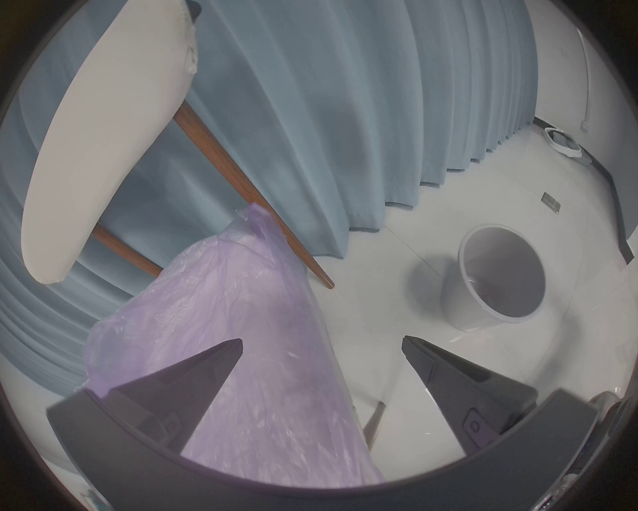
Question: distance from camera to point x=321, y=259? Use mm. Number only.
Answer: 703

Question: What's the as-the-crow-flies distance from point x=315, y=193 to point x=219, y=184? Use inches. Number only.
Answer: 8.6

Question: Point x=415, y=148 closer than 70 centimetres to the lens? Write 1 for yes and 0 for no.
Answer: 1

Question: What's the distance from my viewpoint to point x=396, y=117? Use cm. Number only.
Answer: 37.8

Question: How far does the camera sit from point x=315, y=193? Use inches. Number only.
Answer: 16.0

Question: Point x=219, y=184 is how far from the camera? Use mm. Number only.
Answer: 282

